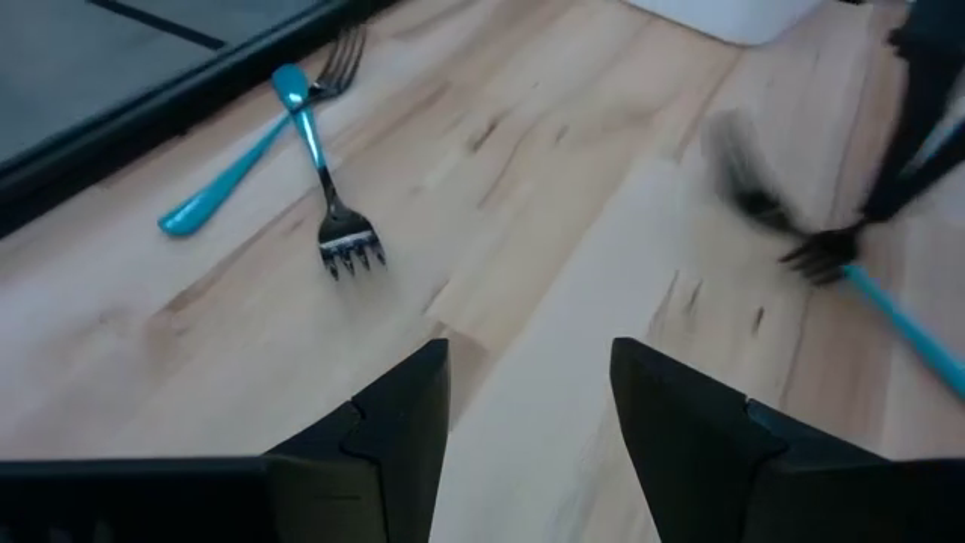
Starting a slow downward pan at the top of the picture, which would a viewer see before the other: the fork @ (183, 220) or the teal-and-white handle @ (940, 359)?
=> The fork
Would a gripper entering from the right border of the photo reach the teal-and-white handle @ (940, 359) sooner than one entering from the left border?
=> Yes
Without any mirroring error, which side of the gripper does the fork @ (183, 220) show up on in the camera image, right or left?
=> Left
If the fork @ (183, 220) rolls and bumps the teal-and-white handle @ (940, 359), does the teal-and-white handle @ (940, 359) get pushed right or left as the camera sees it?
=> Right
